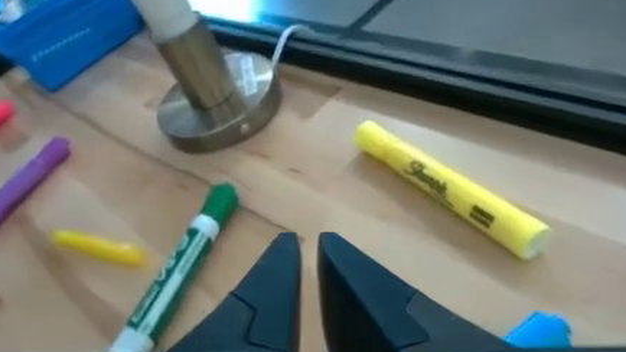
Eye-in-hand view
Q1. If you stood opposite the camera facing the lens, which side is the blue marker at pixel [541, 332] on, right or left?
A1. left

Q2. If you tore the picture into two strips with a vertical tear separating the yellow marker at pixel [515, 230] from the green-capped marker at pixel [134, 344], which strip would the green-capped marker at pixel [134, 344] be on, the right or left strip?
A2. left

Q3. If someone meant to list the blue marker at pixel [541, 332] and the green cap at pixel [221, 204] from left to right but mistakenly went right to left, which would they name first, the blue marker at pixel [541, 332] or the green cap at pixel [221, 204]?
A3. the blue marker

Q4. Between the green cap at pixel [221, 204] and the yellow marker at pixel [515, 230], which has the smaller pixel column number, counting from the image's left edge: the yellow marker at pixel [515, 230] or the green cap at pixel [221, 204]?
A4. the green cap

